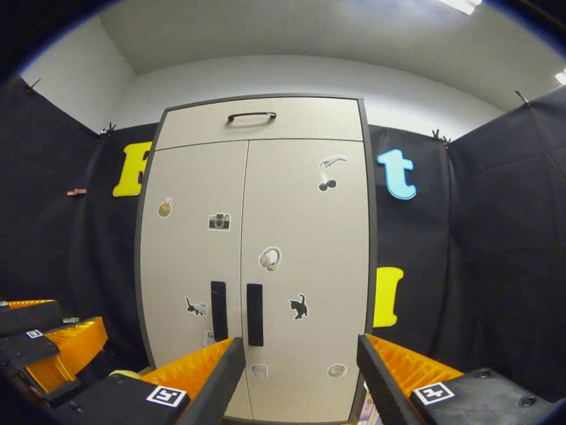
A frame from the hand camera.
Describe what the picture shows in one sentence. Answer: A wide-angle view shows a tall pale cabinet decorated with stickers, standing in front of black curtains with colourful letter cutouts, with black and orange gripper fingers in the foreground.
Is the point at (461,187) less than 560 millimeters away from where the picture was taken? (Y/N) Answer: N
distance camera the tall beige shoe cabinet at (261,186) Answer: 477 millimeters
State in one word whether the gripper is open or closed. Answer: Open
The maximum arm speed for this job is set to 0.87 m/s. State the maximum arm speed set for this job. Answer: The maximum arm speed is 0.87 m/s.
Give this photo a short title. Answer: Stickered cabinet before robot grippers
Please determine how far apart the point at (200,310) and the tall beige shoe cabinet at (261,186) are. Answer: 323 millimeters
